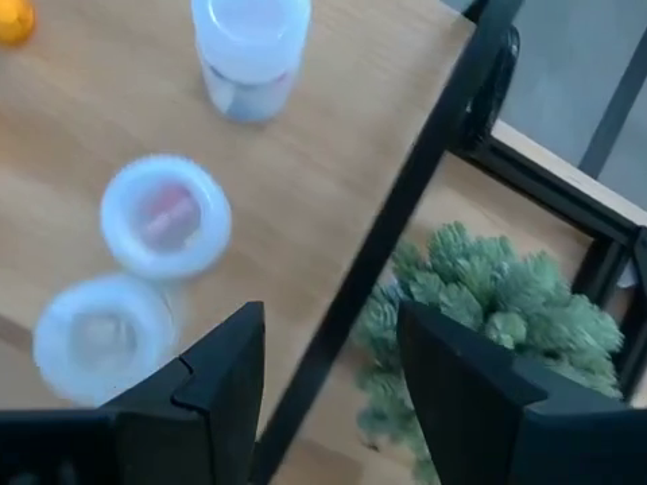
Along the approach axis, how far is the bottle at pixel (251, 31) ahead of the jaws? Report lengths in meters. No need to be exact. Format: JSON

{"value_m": 0.03}

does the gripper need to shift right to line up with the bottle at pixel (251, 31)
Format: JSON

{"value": false}

